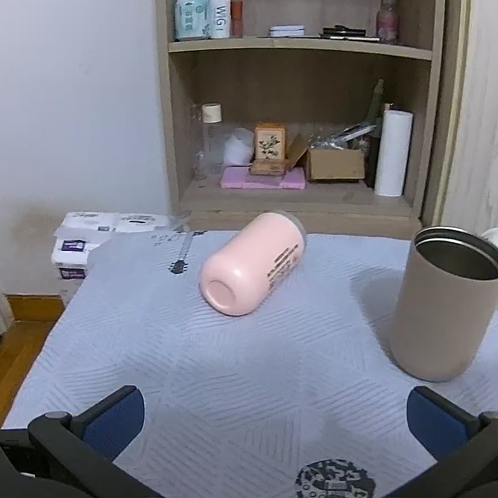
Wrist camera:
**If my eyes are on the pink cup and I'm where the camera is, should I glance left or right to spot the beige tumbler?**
right

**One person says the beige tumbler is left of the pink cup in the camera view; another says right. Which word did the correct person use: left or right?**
right

